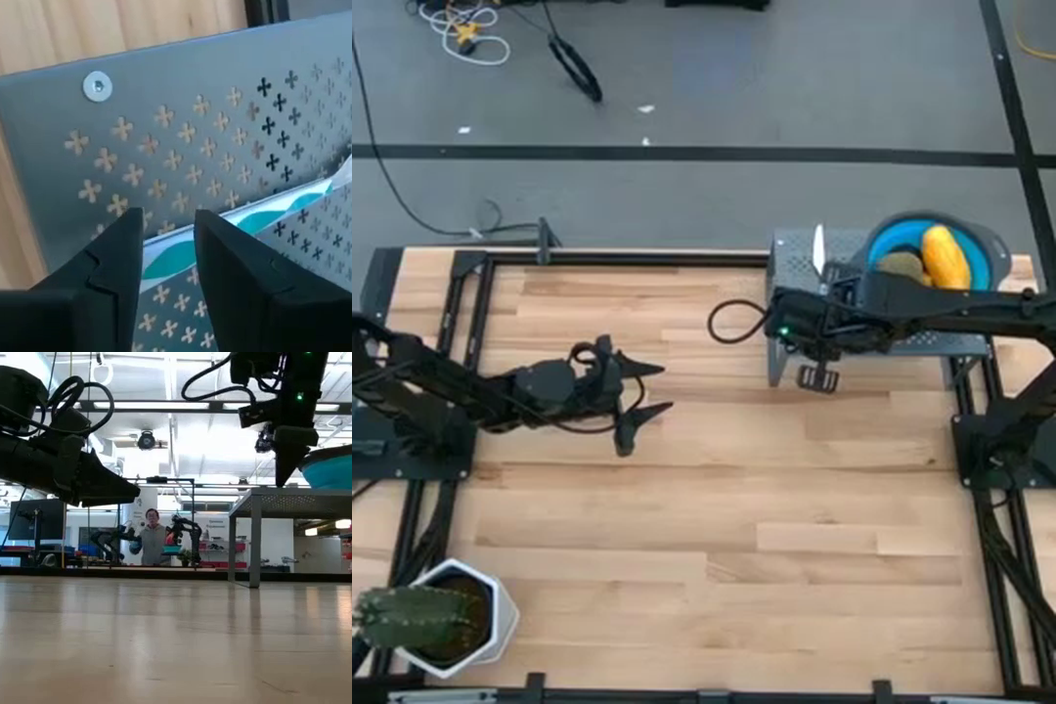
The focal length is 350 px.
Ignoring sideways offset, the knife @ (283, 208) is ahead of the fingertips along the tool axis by 31 mm.
